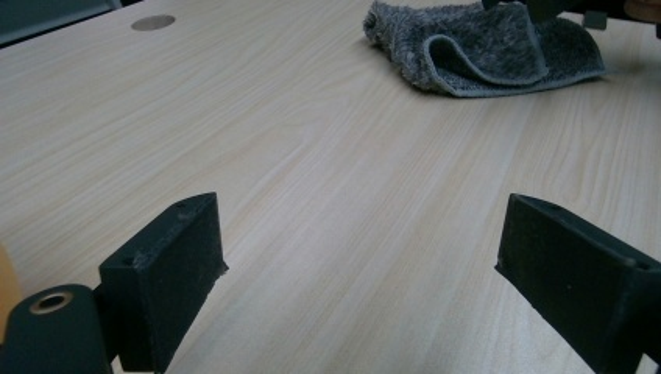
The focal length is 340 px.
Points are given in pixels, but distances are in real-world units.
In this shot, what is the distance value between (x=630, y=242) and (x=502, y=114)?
114mm

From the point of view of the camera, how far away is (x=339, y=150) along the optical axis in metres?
0.223

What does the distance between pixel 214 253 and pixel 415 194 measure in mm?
133

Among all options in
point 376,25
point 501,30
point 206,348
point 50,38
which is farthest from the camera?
point 50,38

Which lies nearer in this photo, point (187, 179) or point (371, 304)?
point (371, 304)

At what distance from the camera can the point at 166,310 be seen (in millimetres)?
68

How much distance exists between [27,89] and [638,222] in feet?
1.499

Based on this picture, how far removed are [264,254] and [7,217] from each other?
0.155 meters

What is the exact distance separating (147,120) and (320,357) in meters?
0.216

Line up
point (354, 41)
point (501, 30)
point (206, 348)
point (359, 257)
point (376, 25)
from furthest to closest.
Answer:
point (354, 41) > point (376, 25) > point (501, 30) > point (359, 257) > point (206, 348)

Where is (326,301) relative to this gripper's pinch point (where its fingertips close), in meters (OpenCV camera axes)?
(-0.011, 0.044, 0.038)

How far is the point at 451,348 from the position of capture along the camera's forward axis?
136 millimetres

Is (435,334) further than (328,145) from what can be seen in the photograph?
No

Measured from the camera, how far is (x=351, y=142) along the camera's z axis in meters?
0.228

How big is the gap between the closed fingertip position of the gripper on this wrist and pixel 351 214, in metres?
0.073

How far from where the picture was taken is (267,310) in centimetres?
14.9

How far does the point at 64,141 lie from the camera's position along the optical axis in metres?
0.241

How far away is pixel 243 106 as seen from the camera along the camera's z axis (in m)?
0.264

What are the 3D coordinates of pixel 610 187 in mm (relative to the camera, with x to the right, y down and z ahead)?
(160, 0, 192)

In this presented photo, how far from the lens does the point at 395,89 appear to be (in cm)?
27.3

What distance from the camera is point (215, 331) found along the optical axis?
14.4 cm

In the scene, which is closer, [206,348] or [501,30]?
[206,348]

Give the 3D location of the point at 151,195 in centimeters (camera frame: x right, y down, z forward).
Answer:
(-10.7, 0.5, 20.1)

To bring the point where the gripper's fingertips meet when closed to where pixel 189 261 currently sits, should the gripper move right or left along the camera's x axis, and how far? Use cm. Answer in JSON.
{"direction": "left", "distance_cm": 4.2}

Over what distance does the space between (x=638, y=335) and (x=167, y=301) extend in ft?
0.301

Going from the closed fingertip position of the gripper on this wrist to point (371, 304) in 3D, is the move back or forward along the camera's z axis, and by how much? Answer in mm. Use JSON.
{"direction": "forward", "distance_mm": 36}

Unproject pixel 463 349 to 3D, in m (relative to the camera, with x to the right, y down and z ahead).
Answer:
(0.053, 0.065, 0.135)
